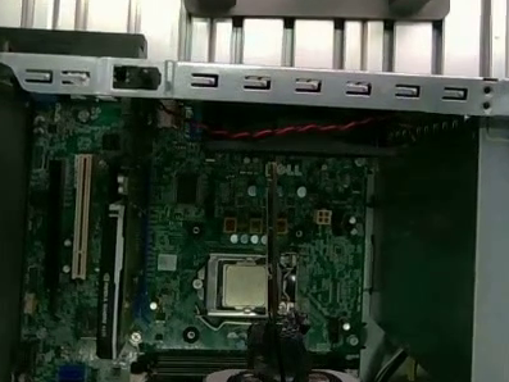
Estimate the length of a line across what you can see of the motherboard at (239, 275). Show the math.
Physical size ≈ 24.3 cm
Edges: (25, 264), (363, 282)
Size in pixels = √((363 − 25)² + (282 − 264)²) = 338 px
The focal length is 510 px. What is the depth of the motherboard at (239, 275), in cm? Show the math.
Depth = focal length × physical size ÷ size in pixels = 510 × 24.3 ÷ 338 = 36.7 cm
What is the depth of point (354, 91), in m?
0.219
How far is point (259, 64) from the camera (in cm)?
38.9
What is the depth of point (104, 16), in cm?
38.2
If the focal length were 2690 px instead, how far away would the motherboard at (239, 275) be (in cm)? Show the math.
Depth = focal length × physical size ÷ size in pixels = 2690 × 24.3 ÷ 338 = 193.4 cm
